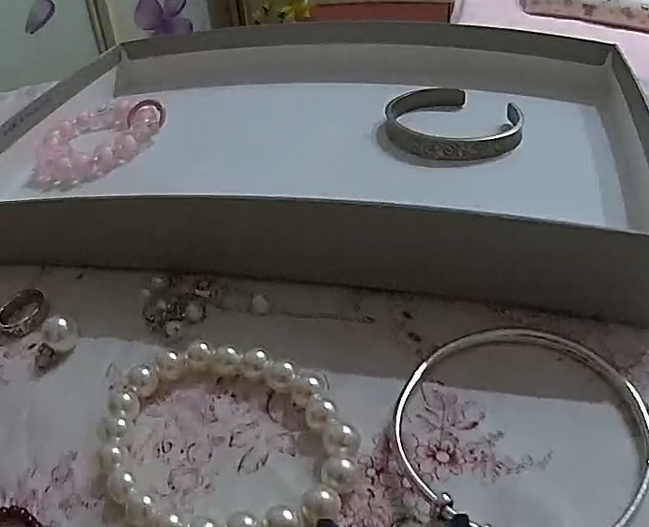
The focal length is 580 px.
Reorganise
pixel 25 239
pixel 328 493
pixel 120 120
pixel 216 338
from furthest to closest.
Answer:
pixel 120 120 > pixel 25 239 > pixel 216 338 > pixel 328 493

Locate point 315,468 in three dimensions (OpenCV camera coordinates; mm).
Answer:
(-3, 50, 137)

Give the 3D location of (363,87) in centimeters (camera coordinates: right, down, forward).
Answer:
(2.0, -10.2, 32.3)

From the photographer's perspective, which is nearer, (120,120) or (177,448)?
(177,448)

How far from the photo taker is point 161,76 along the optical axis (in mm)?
371

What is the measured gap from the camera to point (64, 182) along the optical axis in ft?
0.927

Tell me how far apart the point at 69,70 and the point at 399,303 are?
4.948 ft

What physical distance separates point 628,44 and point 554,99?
1.286m

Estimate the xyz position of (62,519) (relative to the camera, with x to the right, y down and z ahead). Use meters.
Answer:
(-0.072, 0.063, 0.133)

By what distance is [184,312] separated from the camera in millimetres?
187

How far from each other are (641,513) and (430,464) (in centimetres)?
5.4

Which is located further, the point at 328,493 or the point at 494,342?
the point at 494,342

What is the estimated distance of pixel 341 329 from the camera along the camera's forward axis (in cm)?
17.3

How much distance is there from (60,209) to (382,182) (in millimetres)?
126

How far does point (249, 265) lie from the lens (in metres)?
0.191

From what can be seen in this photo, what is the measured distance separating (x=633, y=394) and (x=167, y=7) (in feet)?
6.364

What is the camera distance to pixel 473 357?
159 mm

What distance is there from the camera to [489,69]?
1.024ft

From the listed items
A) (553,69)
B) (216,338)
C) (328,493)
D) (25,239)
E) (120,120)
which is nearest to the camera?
(328,493)

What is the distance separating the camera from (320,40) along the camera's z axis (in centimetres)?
33.9

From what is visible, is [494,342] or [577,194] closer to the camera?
[494,342]

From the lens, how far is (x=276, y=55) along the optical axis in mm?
347

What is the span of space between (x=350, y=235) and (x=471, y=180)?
84 mm
